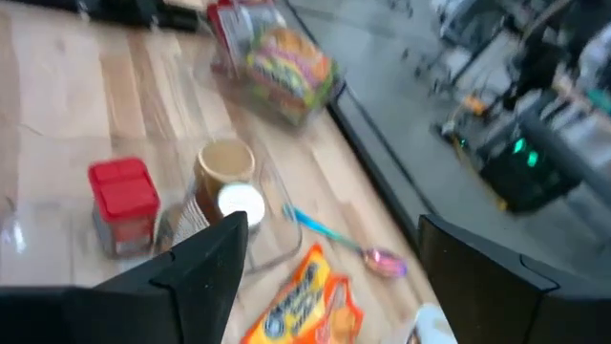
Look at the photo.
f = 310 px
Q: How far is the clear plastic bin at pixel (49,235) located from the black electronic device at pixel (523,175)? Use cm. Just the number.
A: 292.9
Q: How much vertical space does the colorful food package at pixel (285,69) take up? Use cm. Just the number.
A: 12.4
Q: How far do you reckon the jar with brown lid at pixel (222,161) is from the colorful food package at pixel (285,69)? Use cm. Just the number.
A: 24.8
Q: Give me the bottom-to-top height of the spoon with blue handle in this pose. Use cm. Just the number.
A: 2.3
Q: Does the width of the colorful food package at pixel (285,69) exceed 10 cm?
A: Yes.
